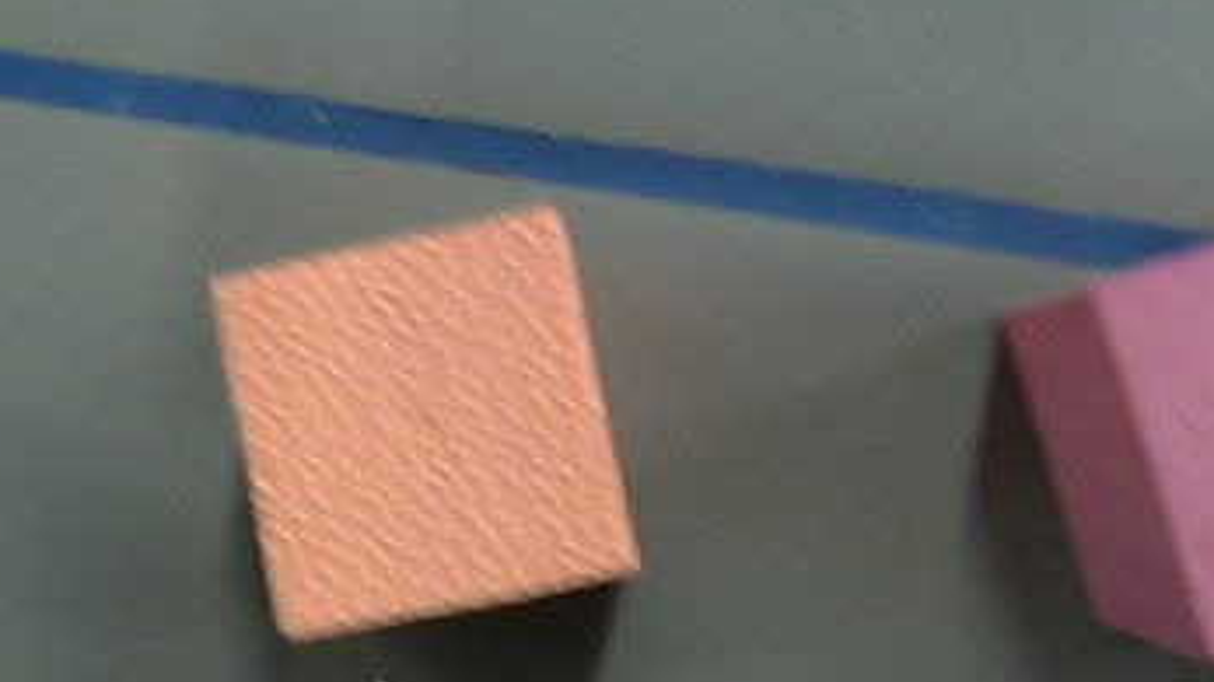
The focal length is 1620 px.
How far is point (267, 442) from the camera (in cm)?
26.8
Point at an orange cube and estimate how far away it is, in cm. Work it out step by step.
Pixel: (414, 375)
Opposite edges: (384, 244), (461, 610)
Size in the image = √((461 - 384)² + (610 - 244)²) = 374 px
Physical size ≈ 6.1 cm
Depth = focal length × physical size / size in the image = 1620 × 6.1 / 374 = 26.4 cm
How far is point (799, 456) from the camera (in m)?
0.32
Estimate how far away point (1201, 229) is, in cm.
30.6
